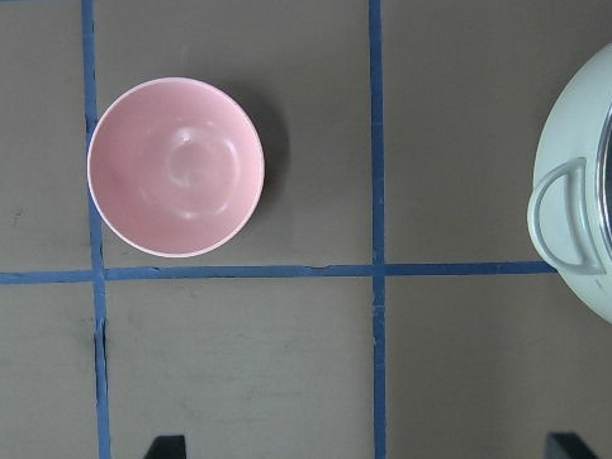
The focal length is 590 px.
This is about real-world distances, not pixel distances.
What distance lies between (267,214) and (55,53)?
8.90 inches

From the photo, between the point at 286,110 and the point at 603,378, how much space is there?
34.4 centimetres

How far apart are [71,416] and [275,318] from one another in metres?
0.20

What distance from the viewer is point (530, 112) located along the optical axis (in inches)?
18.64

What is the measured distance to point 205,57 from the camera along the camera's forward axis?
49.1 centimetres

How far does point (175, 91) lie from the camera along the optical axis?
1.475ft

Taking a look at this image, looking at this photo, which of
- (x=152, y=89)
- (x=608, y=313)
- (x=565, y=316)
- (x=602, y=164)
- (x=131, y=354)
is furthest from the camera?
(x=131, y=354)

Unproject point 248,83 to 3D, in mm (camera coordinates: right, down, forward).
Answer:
(-47, -122, 490)

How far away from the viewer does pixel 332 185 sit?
1.604 ft

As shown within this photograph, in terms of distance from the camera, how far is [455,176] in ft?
1.58

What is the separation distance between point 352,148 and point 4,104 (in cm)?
30.0

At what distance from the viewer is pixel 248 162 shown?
18.33 inches

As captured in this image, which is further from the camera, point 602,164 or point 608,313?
point 608,313

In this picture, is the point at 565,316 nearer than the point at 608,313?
No

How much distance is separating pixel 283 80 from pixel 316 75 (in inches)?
1.09

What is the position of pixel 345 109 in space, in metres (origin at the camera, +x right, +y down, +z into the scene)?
(0.033, -0.099, 0.485)

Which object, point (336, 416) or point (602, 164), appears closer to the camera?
point (602, 164)

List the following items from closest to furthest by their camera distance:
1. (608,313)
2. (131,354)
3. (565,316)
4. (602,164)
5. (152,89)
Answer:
(602,164) → (608,313) → (152,89) → (565,316) → (131,354)

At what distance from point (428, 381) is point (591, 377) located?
0.13 meters

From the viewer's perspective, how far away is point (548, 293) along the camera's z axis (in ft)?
1.57

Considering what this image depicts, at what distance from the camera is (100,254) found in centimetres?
50.8

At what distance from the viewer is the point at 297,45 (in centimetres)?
48.5

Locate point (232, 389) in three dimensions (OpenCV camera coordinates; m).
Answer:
(-0.063, 0.138, 0.505)
